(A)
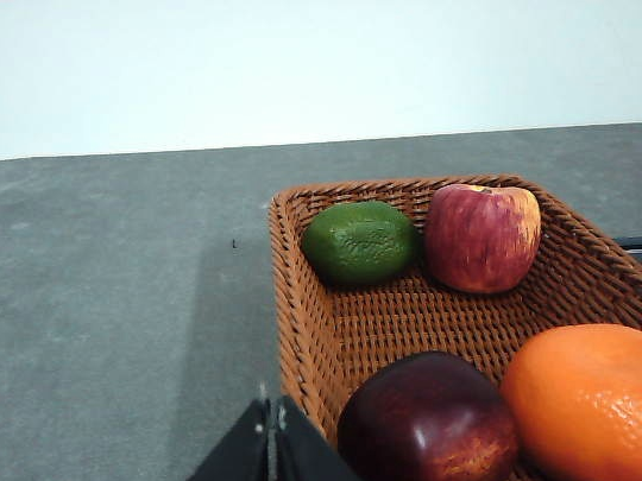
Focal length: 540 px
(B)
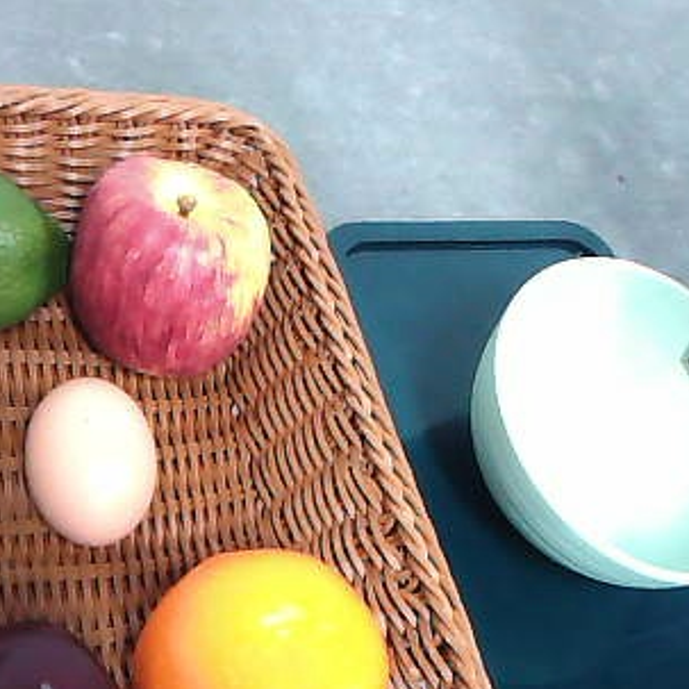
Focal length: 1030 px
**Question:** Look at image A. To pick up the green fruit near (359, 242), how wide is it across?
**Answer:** Around 73 millimeters, I'd say.

